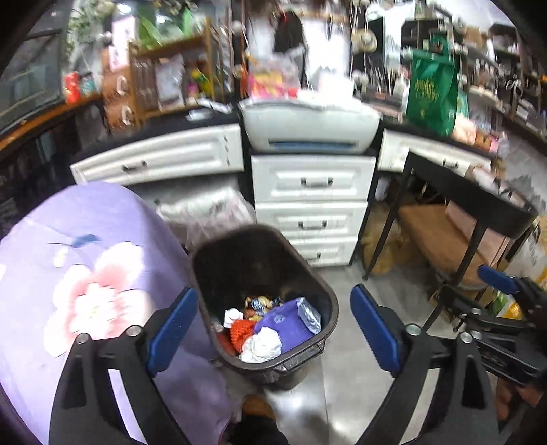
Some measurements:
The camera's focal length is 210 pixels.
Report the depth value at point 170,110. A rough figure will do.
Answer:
65 centimetres.
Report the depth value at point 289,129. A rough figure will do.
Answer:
54 centimetres.
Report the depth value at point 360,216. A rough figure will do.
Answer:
79 centimetres.
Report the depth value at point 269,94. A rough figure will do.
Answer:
55 centimetres.
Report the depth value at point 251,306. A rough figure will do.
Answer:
56 centimetres.
